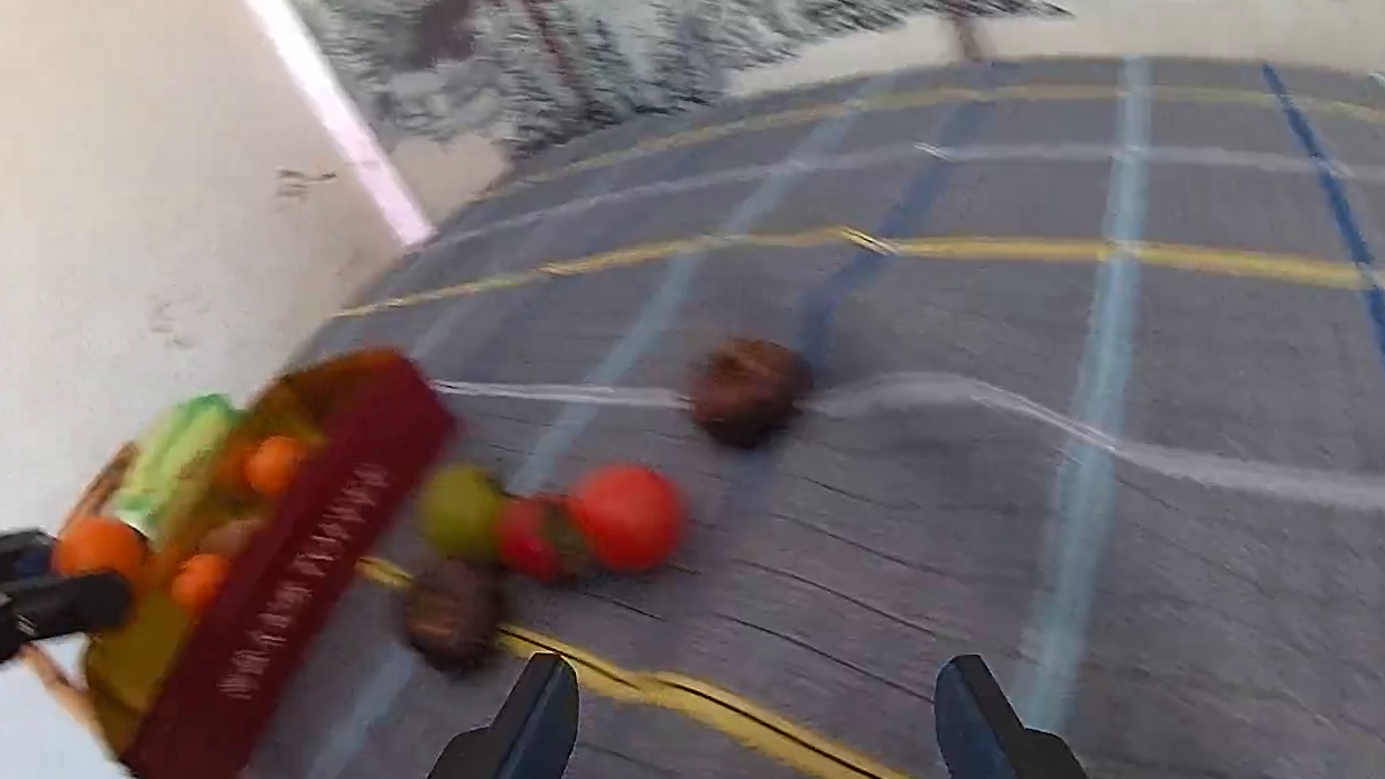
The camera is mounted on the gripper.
How far is the yellow-green fruit seen at (461, 503) from where the picture was taken in metres? Format: JSON
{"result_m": 0.215}
From the camera's point of view, is the green packet or the dark dried fruit seen at (746, 392) farther away? Format: JSON
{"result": "green packet"}
Grasp planning: width of the dark dried fruit seen at (746, 392) in metres? Format: JSON
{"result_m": 0.034}
